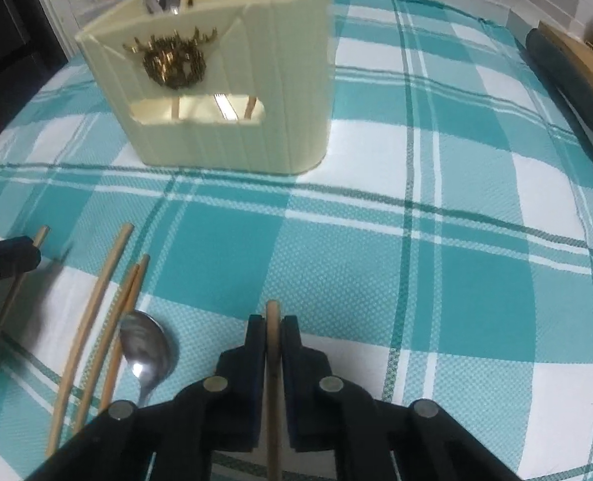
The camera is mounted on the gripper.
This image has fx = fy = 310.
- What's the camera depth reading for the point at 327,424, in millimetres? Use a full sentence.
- The camera sees the point at 327,424 at a depth of 64mm.
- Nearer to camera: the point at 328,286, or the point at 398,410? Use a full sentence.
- For the point at 328,286 versus the point at 398,410, closer to the camera is the point at 398,410.
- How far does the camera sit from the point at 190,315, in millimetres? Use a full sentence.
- From the lens, the point at 190,315 is about 165mm away.
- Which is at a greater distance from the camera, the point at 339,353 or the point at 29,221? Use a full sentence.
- Checking the point at 339,353 against the point at 29,221, the farther from the camera turns out to be the point at 29,221.
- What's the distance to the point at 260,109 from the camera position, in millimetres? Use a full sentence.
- From the viewpoint of this photo, the point at 260,109 is 171mm away.
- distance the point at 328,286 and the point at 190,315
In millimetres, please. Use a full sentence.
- The segment joining the point at 328,286 and the point at 190,315 has a length of 80mm.
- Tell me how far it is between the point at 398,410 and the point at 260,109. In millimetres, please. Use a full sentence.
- The actual distance between the point at 398,410 and the point at 260,109 is close to 168mm.
